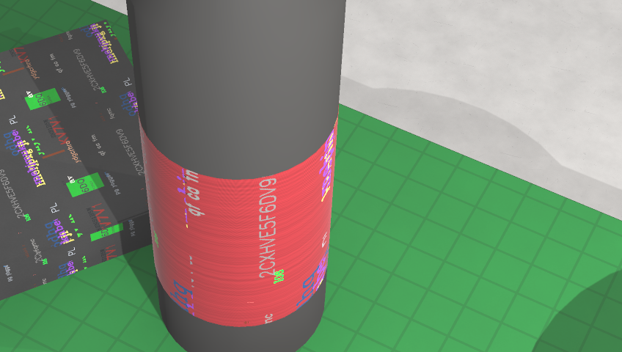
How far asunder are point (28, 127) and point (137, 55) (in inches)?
8.72

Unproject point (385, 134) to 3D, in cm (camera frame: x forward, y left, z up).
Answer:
(77.0, -4.4, 2.4)

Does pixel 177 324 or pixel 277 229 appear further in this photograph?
pixel 177 324

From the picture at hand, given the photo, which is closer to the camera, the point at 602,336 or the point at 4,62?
the point at 602,336

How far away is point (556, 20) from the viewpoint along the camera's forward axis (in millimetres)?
2134

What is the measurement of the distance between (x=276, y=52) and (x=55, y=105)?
0.28 m

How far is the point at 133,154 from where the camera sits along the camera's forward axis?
0.72m

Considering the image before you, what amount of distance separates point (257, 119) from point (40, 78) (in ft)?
0.88

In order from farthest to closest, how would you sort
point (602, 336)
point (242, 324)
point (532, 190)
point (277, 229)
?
1. point (532, 190)
2. point (602, 336)
3. point (242, 324)
4. point (277, 229)

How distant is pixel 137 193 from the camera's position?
0.70 meters

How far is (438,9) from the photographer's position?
7.023 ft

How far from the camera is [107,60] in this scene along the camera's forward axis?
0.76m

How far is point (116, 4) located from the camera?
212.5 cm

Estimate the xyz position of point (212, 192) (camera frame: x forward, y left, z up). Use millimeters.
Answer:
(556, 42, -7)

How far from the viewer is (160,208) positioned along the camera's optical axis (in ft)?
1.94

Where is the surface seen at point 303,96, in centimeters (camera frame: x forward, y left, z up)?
(52.1, 0.3, 3.2)

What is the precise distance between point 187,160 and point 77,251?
16.8 cm

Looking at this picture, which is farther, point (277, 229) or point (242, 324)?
point (242, 324)

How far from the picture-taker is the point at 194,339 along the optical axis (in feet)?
2.16

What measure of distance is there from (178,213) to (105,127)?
0.16 m

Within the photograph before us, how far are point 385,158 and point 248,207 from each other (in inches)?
8.21

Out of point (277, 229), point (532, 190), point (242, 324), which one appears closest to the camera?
point (277, 229)

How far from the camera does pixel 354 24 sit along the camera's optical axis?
2.11 metres
